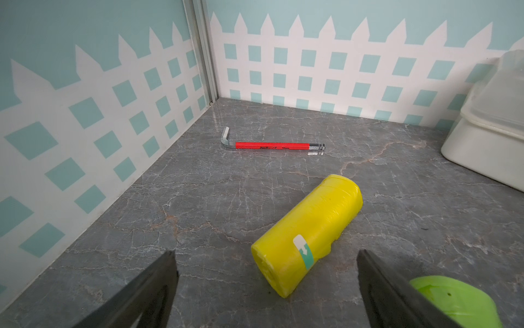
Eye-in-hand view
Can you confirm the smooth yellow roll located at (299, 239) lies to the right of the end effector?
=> Yes.
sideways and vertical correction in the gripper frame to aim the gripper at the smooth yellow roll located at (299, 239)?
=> Right: 3.1cm, down: 4.5cm.
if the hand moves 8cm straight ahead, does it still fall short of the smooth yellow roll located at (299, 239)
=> No.
